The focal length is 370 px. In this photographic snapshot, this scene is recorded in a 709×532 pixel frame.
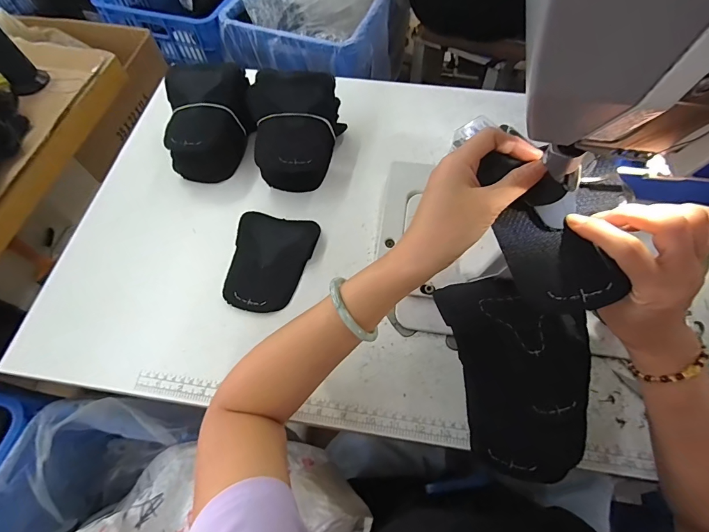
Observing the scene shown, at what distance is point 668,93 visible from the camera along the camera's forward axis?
0.15 meters

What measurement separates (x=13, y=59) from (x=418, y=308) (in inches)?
28.43

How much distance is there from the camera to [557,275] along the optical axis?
271 mm

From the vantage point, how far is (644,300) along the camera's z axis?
249 mm

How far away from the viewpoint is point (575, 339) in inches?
13.72

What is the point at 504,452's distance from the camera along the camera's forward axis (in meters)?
0.33

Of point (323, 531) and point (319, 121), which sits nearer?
point (323, 531)

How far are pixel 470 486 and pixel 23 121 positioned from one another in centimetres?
79.6

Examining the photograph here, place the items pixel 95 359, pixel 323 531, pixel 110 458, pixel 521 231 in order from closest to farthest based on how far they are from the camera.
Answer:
1. pixel 521 231
2. pixel 323 531
3. pixel 95 359
4. pixel 110 458

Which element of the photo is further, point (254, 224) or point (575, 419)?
point (254, 224)

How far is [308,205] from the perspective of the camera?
512mm

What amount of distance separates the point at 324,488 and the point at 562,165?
1.306 ft

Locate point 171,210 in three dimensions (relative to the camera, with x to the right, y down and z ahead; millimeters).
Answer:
(-251, -77, 511)

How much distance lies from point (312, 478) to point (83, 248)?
40.1 cm

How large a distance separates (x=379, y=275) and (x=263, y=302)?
0.678 feet

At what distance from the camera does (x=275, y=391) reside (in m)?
0.33

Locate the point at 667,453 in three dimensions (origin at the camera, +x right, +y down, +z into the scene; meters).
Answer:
(0.268, 0.160, 0.321)

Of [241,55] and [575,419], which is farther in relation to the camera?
[241,55]

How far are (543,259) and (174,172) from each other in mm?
490

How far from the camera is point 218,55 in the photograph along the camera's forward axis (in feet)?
3.58

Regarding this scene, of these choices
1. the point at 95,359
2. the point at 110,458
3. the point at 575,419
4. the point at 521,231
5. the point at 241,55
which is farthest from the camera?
the point at 241,55

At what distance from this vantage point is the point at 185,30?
1058mm

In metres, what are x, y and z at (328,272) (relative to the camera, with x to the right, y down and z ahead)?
(-0.032, 0.008, 0.467)
